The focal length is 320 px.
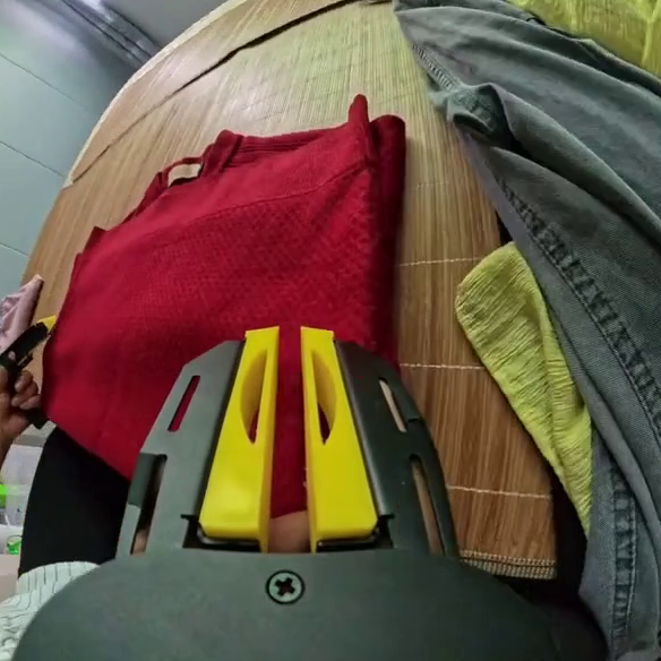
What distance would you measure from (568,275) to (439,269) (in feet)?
0.289

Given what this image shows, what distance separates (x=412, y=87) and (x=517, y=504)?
0.378 m

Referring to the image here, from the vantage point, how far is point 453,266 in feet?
0.684

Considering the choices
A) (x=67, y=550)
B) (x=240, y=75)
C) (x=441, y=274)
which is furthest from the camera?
(x=240, y=75)

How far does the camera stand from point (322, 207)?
22.9 cm

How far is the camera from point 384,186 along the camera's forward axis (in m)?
0.226

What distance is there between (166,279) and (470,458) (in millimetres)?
304

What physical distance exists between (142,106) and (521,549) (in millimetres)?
1265

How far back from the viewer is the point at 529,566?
0.128m

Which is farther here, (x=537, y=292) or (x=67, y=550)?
(x=67, y=550)

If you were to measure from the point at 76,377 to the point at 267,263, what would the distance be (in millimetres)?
322

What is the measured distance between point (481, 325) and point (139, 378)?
0.292m

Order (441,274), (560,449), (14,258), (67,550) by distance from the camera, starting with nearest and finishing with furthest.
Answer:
1. (560,449)
2. (441,274)
3. (67,550)
4. (14,258)

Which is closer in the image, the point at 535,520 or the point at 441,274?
the point at 535,520

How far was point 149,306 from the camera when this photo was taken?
0.927 ft

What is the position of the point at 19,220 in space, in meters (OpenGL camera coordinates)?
(-1.802, 0.694, -1.215)

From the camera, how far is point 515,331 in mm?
173

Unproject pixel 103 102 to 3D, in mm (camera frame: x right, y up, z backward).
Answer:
(-1592, 1717, -1570)

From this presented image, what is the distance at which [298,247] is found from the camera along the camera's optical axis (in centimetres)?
22.8

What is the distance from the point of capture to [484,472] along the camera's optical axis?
0.160m

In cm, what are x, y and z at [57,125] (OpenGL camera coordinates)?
(-172.5, 139.5, -130.0)

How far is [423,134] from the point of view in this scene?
25.4 cm
